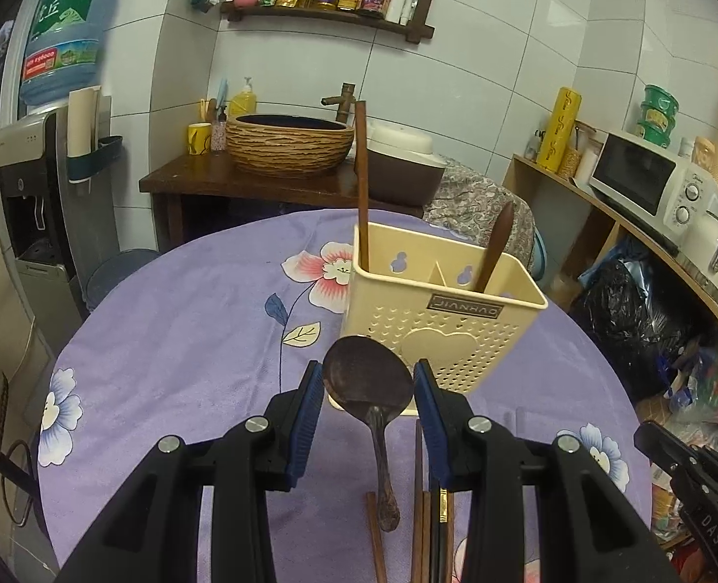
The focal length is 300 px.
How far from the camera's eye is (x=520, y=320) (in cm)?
19.2

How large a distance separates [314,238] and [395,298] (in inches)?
13.29

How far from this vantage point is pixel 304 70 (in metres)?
0.87

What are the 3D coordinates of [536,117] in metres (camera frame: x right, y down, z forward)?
(0.766, -0.761, 0.986)

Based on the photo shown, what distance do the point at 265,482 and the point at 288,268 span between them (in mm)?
362

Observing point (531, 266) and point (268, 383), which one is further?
point (531, 266)

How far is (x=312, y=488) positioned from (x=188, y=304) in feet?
0.81

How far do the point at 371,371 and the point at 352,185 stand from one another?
0.75 metres

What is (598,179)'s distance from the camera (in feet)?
2.41

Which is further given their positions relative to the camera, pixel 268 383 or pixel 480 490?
pixel 268 383

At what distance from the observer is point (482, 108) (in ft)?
3.21

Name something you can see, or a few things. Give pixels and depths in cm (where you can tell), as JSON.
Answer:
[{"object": "woven basin", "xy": [290, 143], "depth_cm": 66.1}, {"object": "cream utensil holder", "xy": [443, 315], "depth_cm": 19.0}, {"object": "black bag", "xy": [630, 325]}, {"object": "water dispenser", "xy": [29, 197]}, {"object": "purple tablecloth", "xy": [182, 345], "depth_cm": 27.5}, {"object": "microwave", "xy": [650, 177]}]

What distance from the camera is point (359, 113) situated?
0.17m

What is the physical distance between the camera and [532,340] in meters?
0.39

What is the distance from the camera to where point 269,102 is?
0.94 metres

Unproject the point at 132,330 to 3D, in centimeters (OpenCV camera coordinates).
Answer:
(-25.5, 4.4, 26.8)

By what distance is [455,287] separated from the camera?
0.830 ft

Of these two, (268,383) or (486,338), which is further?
(268,383)
